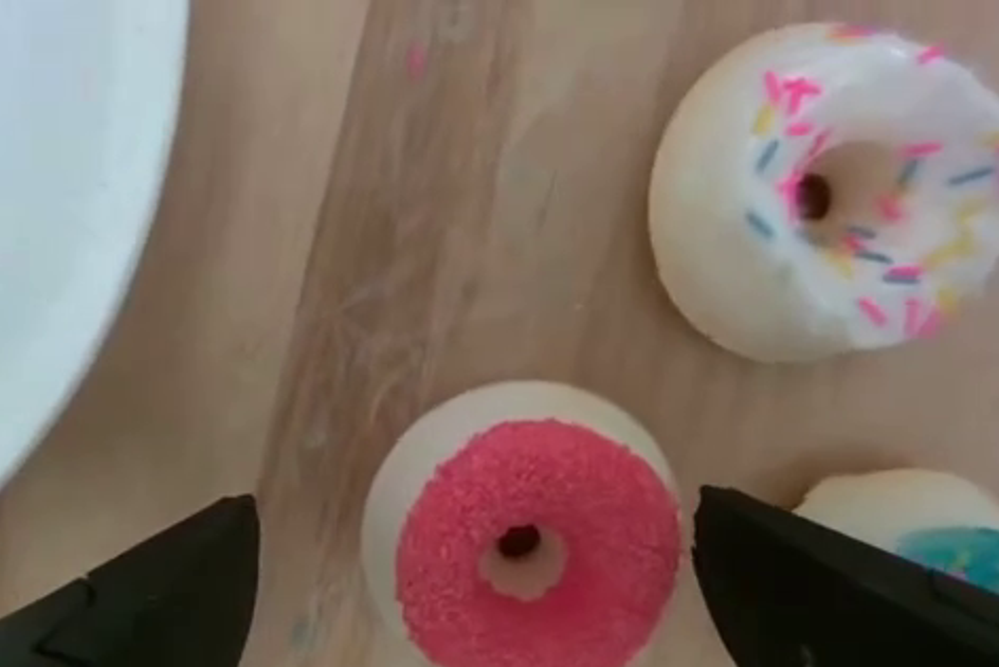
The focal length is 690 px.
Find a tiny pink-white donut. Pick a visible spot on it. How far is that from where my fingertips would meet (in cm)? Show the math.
Where the fingertips would meet: at (471, 507), depth: about 11.0 cm
Tiny pink-white donut: at (843, 187), depth: about 10.4 cm
Forward = object depth - fingertip depth = 10.4 - 11.0 = -0.6 cm
Right of the fingertips: about 5.7 cm
Down from the fingertips: about -5.0 cm
Total distance = sqrt(forward^2 + right^2 + down^2) = sqrt((-0.6)^2 + 5.7^2 + (-5.0)^2) = 7.6 cm
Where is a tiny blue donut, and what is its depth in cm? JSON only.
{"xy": [949, 547], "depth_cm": 10.3}
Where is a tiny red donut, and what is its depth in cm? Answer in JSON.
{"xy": [540, 547], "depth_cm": 10.3}
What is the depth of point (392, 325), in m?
0.112
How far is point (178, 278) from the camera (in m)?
0.108
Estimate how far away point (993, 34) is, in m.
0.109
